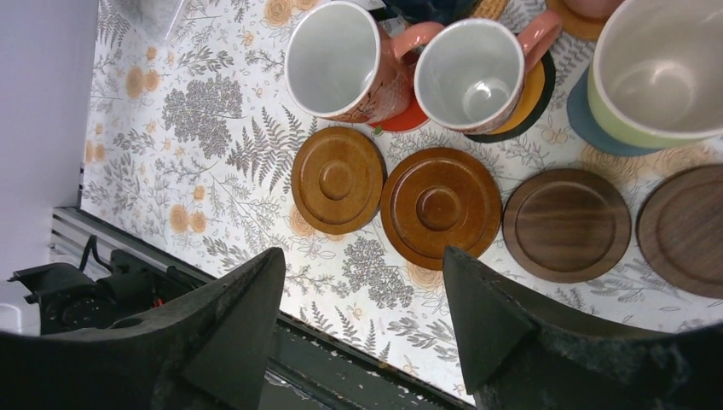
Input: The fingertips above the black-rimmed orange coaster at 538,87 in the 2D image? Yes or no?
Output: no
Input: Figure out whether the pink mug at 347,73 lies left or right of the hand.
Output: left
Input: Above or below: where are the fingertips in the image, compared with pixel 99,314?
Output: above
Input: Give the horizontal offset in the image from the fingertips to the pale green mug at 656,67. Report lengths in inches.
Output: right: 8.0 in
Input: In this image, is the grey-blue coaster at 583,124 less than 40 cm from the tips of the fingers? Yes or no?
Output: yes
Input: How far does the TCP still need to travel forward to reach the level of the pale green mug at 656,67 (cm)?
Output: 15.8 cm
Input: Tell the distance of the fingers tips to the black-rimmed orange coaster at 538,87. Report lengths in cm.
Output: 23.0 cm
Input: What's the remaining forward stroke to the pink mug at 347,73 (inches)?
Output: 8.4 in
